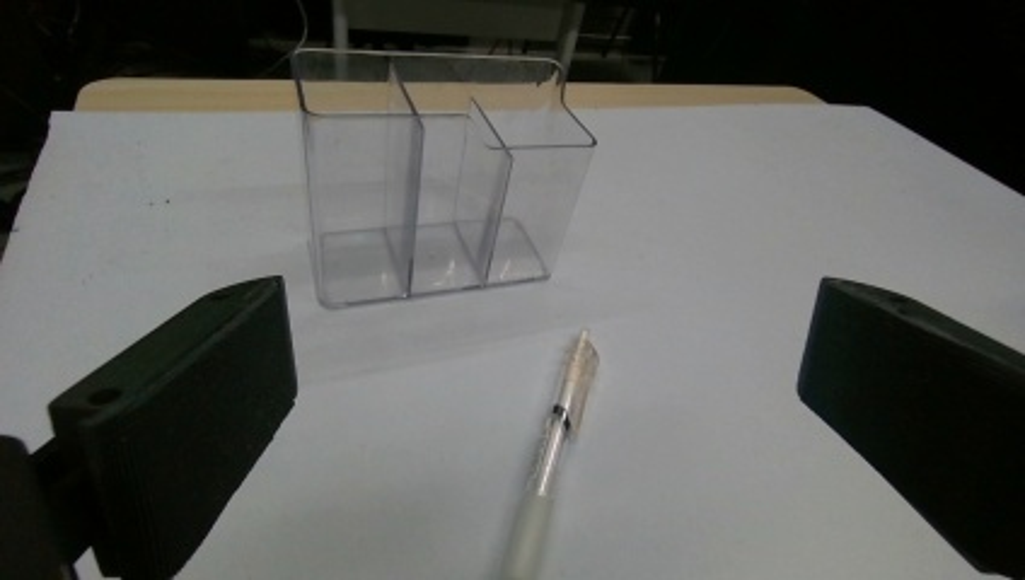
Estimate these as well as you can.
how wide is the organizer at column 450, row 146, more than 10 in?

No.

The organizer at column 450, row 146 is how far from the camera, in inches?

8.9 in from the camera.

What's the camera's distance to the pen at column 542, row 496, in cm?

20.9 cm from the camera.

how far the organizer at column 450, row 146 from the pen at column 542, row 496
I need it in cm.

They're about 15.1 cm apart.

